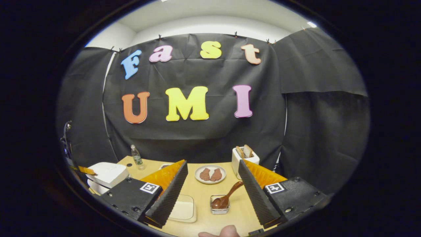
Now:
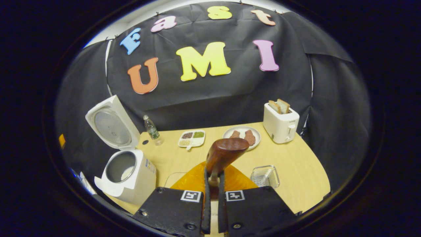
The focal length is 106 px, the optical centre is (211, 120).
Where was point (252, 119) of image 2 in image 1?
[223, 159]
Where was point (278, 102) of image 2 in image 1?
[244, 147]
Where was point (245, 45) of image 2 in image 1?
[225, 91]
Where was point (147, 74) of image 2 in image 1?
[138, 106]
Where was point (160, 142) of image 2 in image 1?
[142, 167]
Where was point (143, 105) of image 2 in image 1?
[131, 133]
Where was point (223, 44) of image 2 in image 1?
[206, 89]
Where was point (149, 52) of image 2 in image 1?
[143, 84]
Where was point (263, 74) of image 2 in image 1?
[237, 120]
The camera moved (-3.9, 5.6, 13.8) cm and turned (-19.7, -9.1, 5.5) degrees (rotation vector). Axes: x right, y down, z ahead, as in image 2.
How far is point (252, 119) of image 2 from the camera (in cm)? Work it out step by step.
In image 1: (223, 159)
Lens distortion: too large to triangulate
Depth by eye: about 77.4 cm
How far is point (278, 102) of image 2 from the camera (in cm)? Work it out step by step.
In image 1: (244, 147)
Lens distortion: too large to triangulate
Depth by eye: about 47.9 cm
